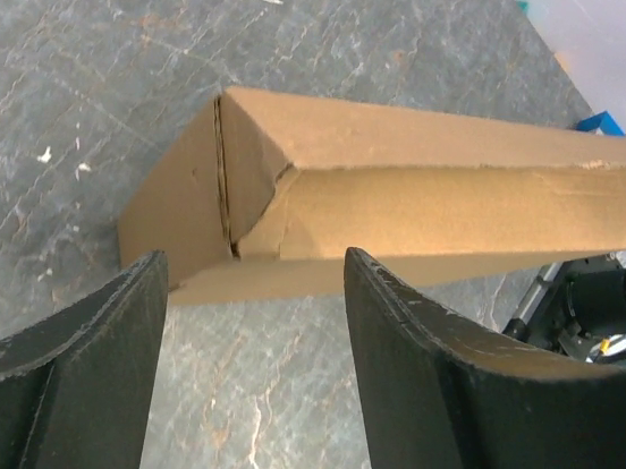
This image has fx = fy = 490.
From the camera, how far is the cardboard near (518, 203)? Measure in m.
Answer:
As far as I can tell, the cardboard is 0.218 m from the camera.
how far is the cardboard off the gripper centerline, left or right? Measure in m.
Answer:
In the left-right direction, the cardboard is displaced from the claw by 0.117 m right.
